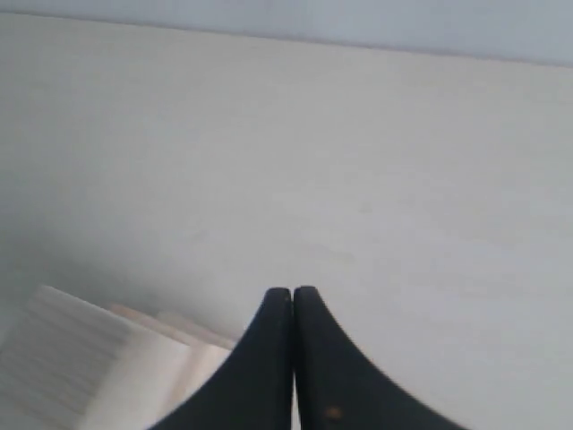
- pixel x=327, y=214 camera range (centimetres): 35
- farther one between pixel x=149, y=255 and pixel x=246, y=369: pixel x=149, y=255
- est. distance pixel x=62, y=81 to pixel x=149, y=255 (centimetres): 25
